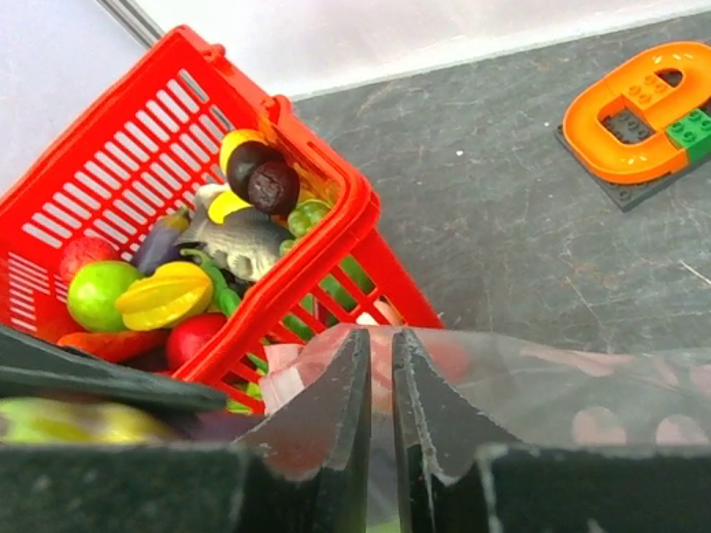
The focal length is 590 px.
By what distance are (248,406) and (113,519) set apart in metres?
0.34

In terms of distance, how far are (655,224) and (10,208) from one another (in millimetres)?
633

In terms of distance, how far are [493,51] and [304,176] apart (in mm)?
307

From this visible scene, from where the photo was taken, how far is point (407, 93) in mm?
763

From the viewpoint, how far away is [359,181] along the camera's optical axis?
0.32 metres

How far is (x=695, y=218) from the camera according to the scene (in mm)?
456

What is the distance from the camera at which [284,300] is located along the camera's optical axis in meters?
0.32

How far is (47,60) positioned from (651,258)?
80.7 centimetres

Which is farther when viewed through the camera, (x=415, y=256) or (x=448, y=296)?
(x=415, y=256)

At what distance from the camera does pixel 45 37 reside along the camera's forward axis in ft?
2.73

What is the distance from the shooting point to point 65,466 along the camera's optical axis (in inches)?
1.36

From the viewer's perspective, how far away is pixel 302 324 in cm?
35.9

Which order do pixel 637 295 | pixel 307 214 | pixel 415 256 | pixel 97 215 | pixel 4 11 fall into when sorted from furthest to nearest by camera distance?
pixel 4 11 > pixel 97 215 > pixel 415 256 > pixel 307 214 > pixel 637 295

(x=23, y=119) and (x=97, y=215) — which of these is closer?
(x=97, y=215)

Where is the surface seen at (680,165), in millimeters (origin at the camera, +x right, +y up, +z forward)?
(268, 84, 473)

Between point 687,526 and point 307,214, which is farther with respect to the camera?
point 307,214

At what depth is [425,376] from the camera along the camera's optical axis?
10.9 cm

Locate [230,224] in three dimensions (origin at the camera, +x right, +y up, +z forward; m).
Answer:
(-0.125, 0.043, 0.608)

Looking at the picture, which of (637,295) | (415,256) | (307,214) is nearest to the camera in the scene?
(637,295)

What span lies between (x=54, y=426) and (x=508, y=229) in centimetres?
47.2

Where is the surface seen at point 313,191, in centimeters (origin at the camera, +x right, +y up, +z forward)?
(-4.0, 7.3, 57.7)

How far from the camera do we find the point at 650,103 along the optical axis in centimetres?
50.3

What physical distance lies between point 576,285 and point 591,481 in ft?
1.59
